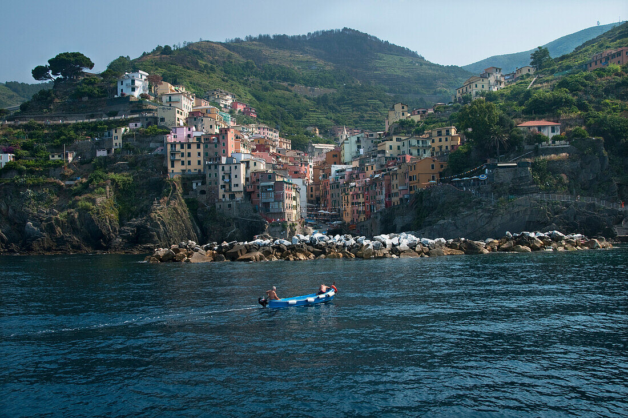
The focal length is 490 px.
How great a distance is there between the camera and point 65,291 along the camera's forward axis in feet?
113

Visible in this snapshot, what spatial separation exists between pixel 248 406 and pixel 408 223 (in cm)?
6691

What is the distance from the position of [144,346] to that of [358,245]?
4422 cm

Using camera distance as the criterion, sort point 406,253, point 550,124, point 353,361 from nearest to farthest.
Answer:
1. point 353,361
2. point 406,253
3. point 550,124

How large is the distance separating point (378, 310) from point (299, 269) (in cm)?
2223

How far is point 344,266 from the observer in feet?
159

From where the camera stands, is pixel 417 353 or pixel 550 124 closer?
pixel 417 353

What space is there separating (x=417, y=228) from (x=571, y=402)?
205 feet

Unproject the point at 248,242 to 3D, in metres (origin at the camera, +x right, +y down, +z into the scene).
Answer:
(-9.34, 4.81, 69.44)

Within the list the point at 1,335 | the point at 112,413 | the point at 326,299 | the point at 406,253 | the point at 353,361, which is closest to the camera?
the point at 112,413

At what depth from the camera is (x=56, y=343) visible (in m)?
20.5

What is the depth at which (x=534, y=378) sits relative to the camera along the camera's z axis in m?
15.4

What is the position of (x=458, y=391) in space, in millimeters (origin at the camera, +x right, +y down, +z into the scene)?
(4300, 5432, 14492)

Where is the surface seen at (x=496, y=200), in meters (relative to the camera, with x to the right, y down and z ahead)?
(25.51, -1.12, 67.94)

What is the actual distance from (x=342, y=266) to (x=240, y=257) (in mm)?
16346

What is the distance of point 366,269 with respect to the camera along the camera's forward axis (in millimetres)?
45844

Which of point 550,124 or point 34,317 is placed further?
point 550,124

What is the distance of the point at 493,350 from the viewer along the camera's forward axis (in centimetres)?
1827

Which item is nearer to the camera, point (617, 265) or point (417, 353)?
point (417, 353)

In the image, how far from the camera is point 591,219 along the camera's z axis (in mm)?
63875

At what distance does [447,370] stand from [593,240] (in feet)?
166

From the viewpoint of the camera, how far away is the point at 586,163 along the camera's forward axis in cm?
7044

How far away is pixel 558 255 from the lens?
5047 centimetres
